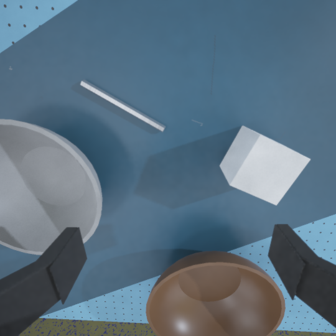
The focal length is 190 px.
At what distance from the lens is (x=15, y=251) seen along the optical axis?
19.7 cm

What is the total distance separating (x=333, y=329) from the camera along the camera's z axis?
0.21m

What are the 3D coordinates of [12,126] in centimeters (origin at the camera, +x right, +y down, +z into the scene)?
(-9.5, -2.5, 12.3)

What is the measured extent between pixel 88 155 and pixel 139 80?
0.07m

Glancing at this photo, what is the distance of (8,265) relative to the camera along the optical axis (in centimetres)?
20.5

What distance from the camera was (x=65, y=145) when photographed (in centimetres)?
11.7

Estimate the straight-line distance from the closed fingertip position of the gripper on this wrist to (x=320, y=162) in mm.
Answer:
128

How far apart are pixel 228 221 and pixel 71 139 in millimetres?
145

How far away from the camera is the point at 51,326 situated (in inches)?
18.34

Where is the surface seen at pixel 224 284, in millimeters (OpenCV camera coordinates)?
(57, 117, 192)

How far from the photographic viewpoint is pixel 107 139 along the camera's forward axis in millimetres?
150

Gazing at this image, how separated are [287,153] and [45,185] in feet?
0.59

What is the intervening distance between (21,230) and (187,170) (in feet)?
0.45

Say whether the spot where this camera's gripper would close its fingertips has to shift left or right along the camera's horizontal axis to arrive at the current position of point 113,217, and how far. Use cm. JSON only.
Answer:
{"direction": "left", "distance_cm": 5.4}

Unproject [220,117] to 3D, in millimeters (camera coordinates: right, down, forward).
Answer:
(38, -37, 138)

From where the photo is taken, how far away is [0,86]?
141 millimetres

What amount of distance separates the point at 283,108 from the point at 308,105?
0.056 ft

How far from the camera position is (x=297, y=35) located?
0.12m

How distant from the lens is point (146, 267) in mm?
195

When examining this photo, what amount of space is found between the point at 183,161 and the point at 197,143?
0.02 metres
